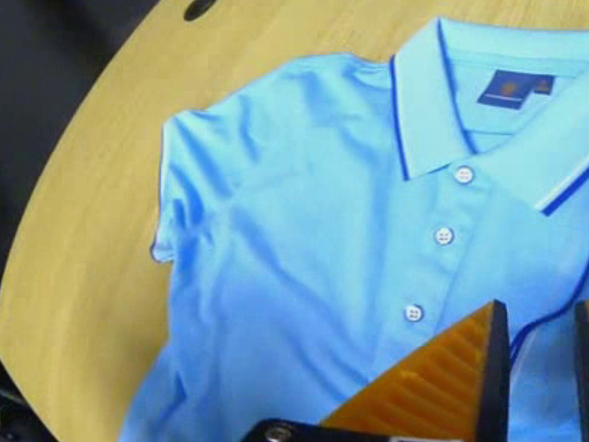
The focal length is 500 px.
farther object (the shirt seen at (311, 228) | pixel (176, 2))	pixel (176, 2)
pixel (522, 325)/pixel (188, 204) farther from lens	pixel (188, 204)
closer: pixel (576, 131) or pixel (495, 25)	pixel (576, 131)
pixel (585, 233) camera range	18.1 cm
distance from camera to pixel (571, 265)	18.3 cm
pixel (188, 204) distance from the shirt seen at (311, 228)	11.5 cm
